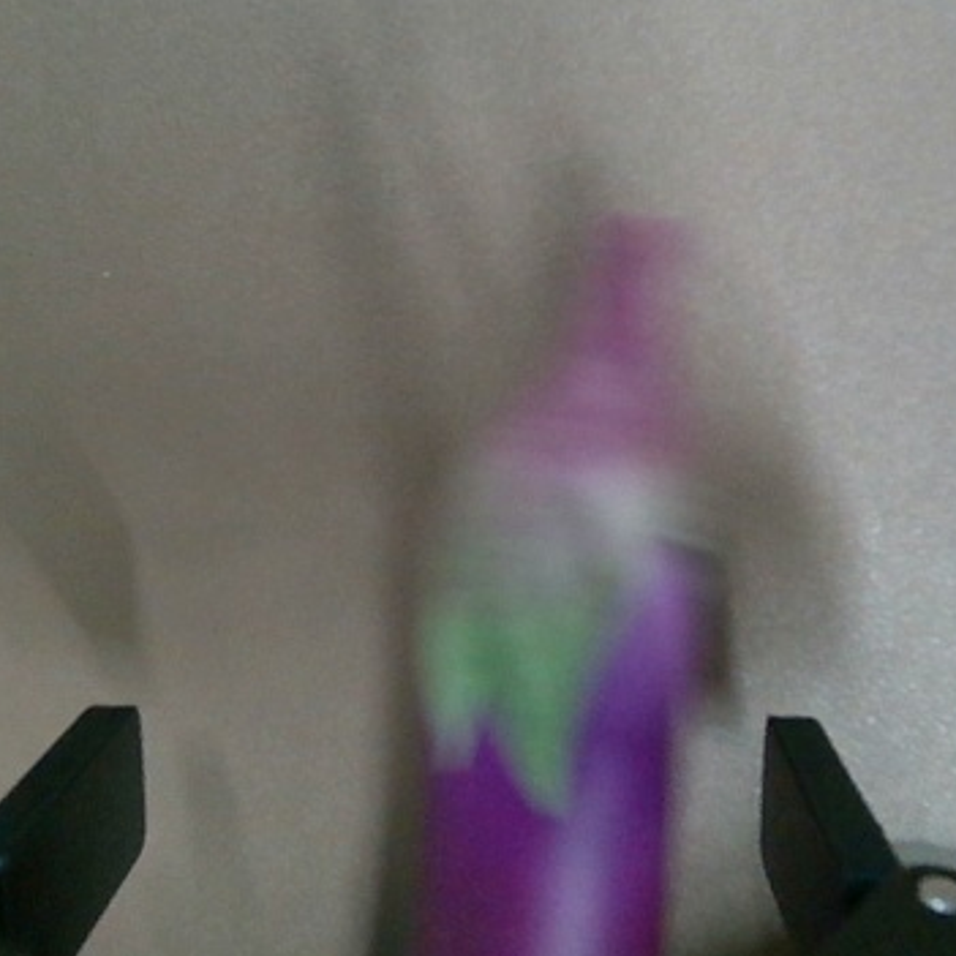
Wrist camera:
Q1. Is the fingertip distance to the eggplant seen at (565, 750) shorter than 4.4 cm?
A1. Yes.

